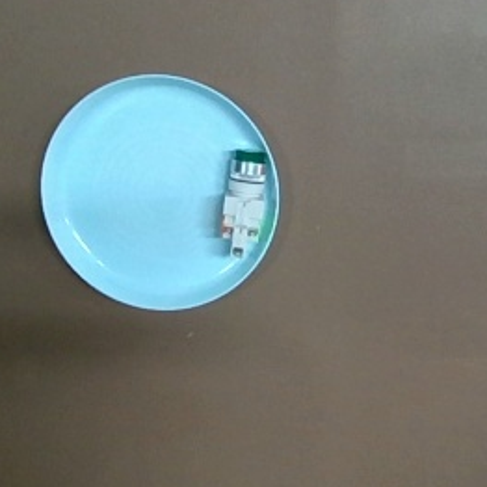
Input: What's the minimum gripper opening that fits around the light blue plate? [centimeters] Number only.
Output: 18.5
